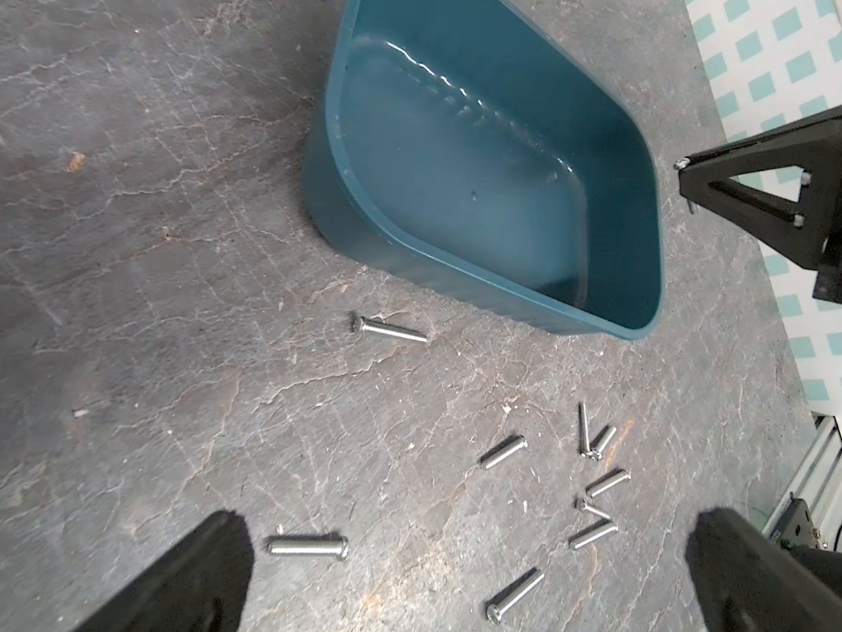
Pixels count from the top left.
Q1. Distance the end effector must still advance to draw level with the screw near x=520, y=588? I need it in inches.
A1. 3.7 inches in the pointing direction.

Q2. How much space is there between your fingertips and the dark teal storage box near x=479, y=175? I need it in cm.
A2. Around 24.6 centimetres to the dark teal storage box near x=479, y=175.

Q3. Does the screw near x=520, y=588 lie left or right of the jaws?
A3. right

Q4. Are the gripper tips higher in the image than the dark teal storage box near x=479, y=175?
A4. No.

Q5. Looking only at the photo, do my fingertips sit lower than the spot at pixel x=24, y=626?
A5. No.

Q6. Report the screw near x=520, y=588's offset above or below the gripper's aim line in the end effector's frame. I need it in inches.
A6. In the gripper's frame, the vertical correction needed to align with the screw near x=520, y=588 is 6.8 inches down.

